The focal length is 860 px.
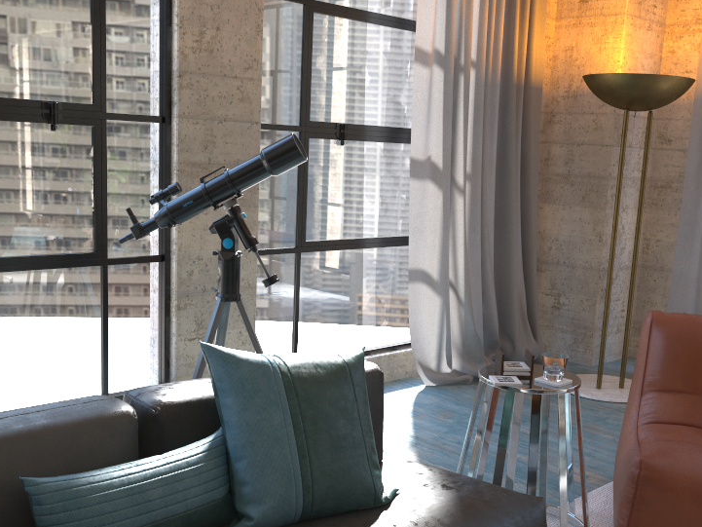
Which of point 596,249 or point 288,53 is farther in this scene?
point 596,249

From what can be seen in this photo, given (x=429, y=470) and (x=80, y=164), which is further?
(x=80, y=164)

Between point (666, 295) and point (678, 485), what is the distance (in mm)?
3145

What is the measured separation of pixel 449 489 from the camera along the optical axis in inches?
99.2

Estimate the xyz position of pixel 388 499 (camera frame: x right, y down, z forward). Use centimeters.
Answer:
(11, 66, 238)

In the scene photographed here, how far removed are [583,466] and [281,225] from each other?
209 cm

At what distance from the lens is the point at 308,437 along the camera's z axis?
7.44ft

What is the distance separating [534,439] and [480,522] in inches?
21.0

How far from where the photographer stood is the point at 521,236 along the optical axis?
5.46 meters

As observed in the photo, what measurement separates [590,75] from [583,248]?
1301 mm

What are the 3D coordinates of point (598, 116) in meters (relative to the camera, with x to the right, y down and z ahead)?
(1.59, -0.94, 5.52)

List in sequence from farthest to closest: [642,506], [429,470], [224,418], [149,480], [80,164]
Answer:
[80,164]
[642,506]
[429,470]
[224,418]
[149,480]

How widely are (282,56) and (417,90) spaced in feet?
2.65

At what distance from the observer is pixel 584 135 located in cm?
560

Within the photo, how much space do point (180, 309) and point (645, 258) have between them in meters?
3.38

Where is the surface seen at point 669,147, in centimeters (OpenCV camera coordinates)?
(213, -77, 572)

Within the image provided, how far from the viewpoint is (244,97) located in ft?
13.6

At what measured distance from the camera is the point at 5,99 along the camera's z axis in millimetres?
3468

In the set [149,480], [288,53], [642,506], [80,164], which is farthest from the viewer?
[288,53]

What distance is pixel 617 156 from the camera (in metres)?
5.51

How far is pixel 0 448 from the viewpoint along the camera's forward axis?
1.99 m

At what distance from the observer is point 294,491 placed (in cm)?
220

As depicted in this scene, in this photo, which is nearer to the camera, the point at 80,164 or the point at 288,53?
the point at 80,164
